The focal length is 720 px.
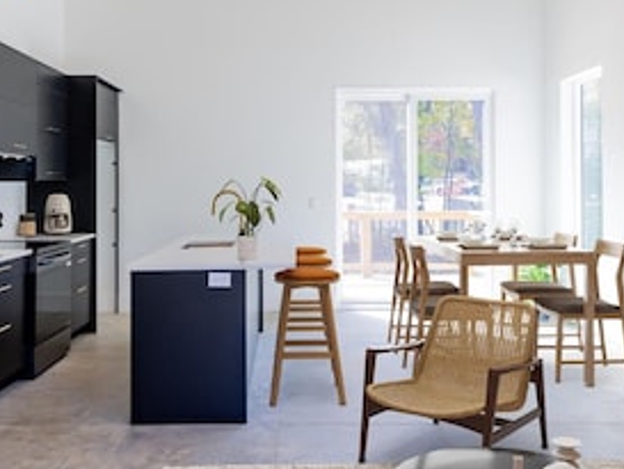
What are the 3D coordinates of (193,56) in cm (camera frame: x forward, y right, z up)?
(707, -119, 180)

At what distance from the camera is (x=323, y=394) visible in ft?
15.2

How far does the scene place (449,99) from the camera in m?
7.39

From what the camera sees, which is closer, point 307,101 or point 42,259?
point 42,259

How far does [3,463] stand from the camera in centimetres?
350

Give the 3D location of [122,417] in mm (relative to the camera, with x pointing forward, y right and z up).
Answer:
(4168, -1079, -1021)

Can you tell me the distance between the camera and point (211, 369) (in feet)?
13.3

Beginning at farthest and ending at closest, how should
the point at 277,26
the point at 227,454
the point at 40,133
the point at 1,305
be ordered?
the point at 277,26
the point at 40,133
the point at 1,305
the point at 227,454

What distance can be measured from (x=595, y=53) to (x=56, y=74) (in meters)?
4.55

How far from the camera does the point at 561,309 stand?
489 centimetres

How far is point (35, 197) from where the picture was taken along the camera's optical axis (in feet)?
20.8

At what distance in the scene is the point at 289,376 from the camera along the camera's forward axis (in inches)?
201

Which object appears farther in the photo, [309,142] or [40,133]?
[309,142]

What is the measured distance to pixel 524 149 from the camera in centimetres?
734

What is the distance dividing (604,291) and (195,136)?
3.99 m

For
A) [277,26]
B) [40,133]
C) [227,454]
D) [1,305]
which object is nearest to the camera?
[227,454]

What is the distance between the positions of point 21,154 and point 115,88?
1.79 metres

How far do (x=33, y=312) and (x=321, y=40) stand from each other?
12.7 feet

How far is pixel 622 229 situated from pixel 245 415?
3.45 meters

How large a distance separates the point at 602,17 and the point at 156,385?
4595mm

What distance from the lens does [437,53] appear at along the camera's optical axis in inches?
282

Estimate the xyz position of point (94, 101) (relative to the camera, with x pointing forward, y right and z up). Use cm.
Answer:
(630, -194, 119)

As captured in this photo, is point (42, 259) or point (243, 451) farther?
point (42, 259)
